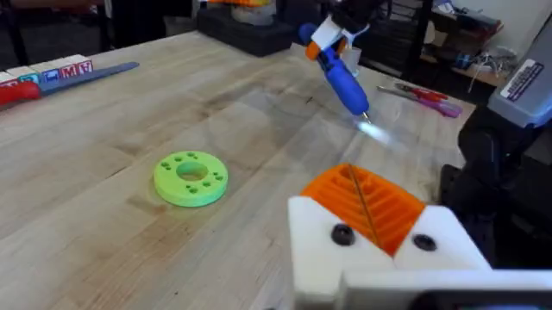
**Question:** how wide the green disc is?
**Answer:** approx. 8.5 centimeters

